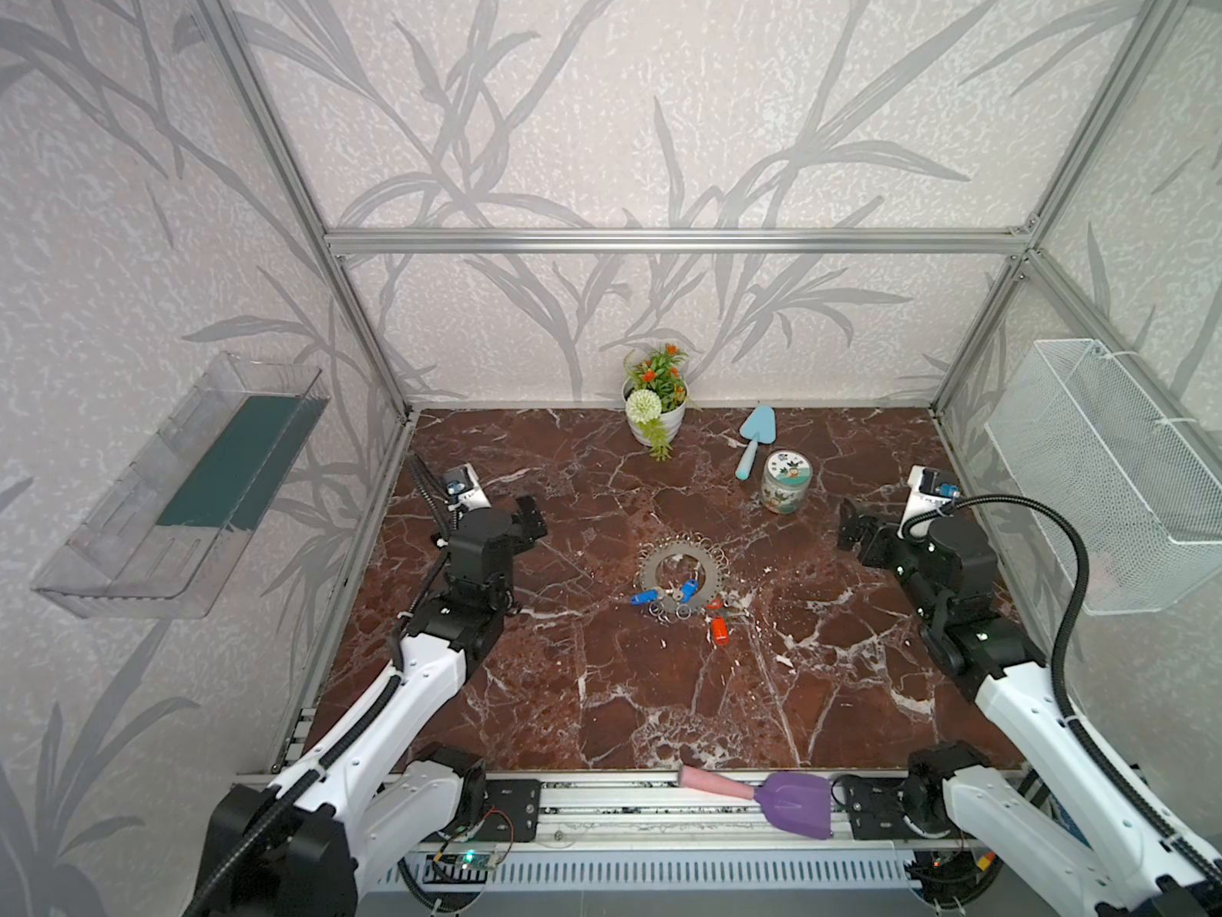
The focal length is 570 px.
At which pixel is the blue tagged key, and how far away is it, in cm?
(689, 590), 95.8 cm
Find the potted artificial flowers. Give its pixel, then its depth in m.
(654, 391), 1.051 m
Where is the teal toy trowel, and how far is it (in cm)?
(760, 425), 119.4 cm
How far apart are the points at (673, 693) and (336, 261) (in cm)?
90.8
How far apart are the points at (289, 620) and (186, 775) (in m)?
0.241
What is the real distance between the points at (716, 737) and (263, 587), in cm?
70.5
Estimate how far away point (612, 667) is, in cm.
87.9
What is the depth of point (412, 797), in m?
0.572
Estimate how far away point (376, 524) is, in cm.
107.5
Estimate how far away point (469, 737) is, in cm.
81.5
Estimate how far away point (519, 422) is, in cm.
121.9
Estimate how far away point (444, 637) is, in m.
0.572
